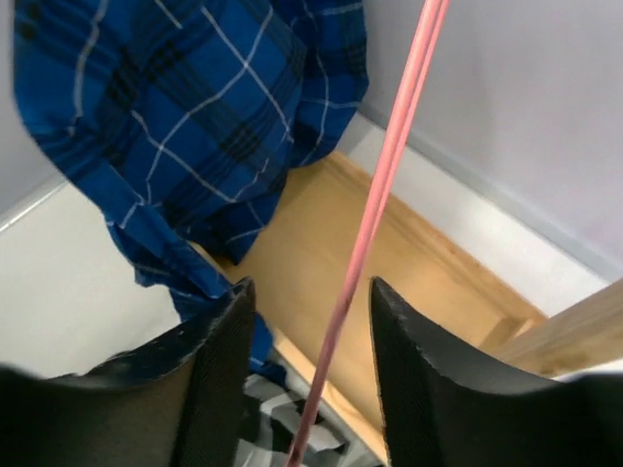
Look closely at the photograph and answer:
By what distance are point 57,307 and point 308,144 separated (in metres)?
0.382

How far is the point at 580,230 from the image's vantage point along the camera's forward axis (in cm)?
56.3

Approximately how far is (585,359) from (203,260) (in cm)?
28.2

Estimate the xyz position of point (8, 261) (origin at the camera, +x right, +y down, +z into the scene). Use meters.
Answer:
(-0.406, 0.037, 0.581)

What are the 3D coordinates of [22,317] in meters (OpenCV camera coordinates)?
(-0.363, 0.106, 0.546)

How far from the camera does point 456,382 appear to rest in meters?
0.066

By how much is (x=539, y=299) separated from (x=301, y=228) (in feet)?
1.048

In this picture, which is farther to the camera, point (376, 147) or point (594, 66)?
point (376, 147)

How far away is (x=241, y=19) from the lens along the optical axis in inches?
13.66

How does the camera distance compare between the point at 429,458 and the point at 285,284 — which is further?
the point at 285,284

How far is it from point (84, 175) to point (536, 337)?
30.8cm

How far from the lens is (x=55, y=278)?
568mm

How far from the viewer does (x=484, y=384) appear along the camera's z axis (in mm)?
64

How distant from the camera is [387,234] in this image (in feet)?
1.885

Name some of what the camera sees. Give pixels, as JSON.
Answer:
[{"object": "pink wire", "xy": [371, 223]}]

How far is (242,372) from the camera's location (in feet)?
0.413

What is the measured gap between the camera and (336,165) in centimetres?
58.6

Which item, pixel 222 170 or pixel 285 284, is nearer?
pixel 222 170
